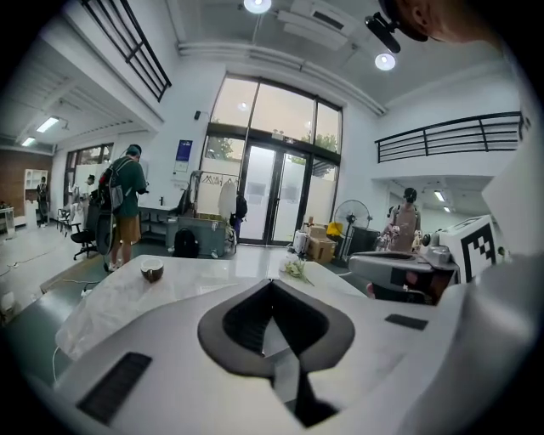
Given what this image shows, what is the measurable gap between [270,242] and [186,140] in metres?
3.02

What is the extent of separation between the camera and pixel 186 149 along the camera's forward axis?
2.17 meters

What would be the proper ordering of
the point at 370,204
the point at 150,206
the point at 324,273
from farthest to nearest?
the point at 370,204 > the point at 150,206 > the point at 324,273

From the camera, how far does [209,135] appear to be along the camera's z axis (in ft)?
8.14

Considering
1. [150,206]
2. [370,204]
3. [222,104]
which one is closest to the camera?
[150,206]

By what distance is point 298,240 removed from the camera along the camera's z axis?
2729 mm

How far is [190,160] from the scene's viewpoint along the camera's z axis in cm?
222.9

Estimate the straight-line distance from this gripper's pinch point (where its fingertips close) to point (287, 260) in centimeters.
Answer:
64.7

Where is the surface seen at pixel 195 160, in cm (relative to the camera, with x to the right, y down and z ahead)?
(-151.7, -116.2, 225.8)

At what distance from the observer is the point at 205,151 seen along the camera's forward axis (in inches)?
99.66

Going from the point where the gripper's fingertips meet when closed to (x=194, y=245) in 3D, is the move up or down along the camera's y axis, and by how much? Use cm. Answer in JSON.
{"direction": "down", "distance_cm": 40.2}

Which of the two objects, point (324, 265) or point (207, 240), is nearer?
point (207, 240)

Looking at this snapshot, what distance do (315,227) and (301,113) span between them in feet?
10.03

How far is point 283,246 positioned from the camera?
10.888 ft

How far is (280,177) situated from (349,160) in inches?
81.37

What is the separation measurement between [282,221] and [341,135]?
3.12 meters

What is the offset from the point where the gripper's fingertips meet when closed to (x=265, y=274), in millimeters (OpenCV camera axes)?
(-33, 249, 534)

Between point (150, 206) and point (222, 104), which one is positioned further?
point (222, 104)

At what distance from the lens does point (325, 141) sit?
3.15 metres

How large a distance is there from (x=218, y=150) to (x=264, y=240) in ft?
7.89

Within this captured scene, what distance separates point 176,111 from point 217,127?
1019 mm

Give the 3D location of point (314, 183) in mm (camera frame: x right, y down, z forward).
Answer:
(1156, -893, 3248)

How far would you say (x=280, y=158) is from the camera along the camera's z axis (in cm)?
294.7

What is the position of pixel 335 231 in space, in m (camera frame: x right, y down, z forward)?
(1.670, 0.359, 3.095)

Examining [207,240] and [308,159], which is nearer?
[207,240]

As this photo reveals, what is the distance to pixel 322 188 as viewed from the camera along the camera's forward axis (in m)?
3.33

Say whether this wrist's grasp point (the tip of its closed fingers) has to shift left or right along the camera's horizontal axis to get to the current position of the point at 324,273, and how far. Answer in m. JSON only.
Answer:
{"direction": "right", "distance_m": 0.327}
